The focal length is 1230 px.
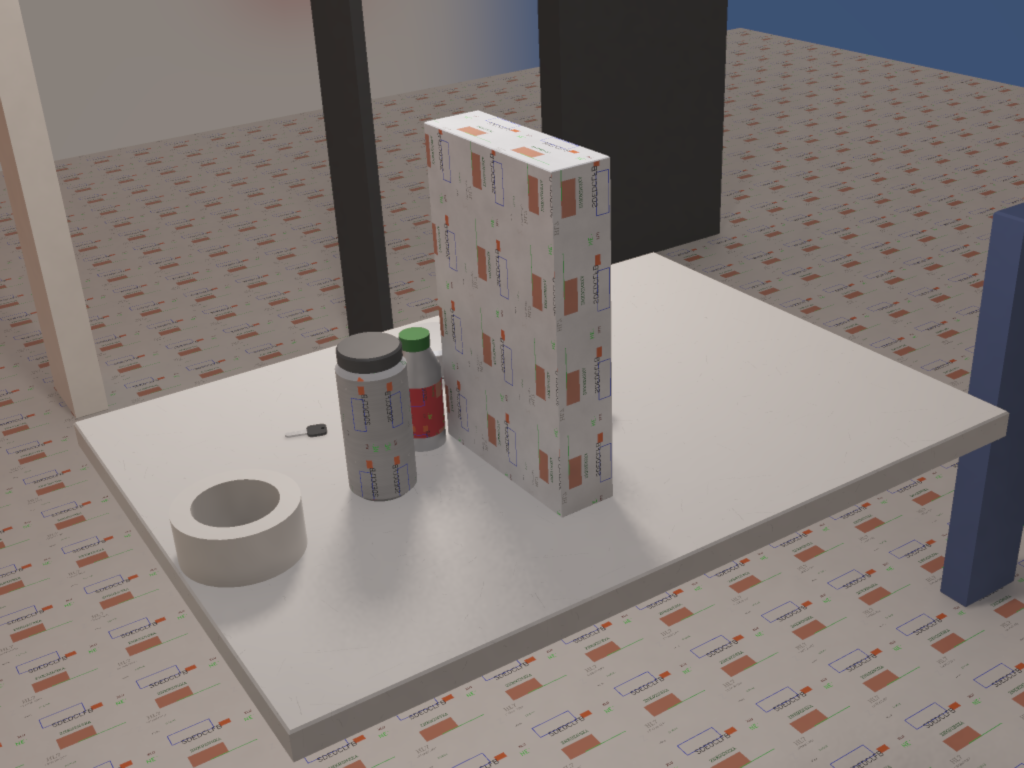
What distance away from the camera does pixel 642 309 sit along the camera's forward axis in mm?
1489

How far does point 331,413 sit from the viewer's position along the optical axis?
4.223 feet

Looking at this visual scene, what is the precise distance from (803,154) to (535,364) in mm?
4076

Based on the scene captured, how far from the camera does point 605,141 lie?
12.176 ft

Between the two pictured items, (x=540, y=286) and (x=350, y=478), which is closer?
(x=540, y=286)

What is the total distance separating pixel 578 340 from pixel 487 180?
0.506 feet

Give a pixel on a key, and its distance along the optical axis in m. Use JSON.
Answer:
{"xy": [310, 431], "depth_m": 1.248}

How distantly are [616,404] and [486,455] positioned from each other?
0.563 feet

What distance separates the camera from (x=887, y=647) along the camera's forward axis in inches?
87.33

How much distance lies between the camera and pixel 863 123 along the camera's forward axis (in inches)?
205.26

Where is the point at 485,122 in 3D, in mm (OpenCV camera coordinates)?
(-23, -230, 1080)

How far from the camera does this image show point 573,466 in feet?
3.53

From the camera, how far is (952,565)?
2302 millimetres

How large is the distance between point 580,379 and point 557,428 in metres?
0.05

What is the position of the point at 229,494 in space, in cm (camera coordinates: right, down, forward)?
(-25.0, 9.8, 108.7)

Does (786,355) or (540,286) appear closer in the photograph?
(540,286)

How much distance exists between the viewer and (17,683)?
7.338 ft

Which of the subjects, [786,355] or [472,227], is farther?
[786,355]
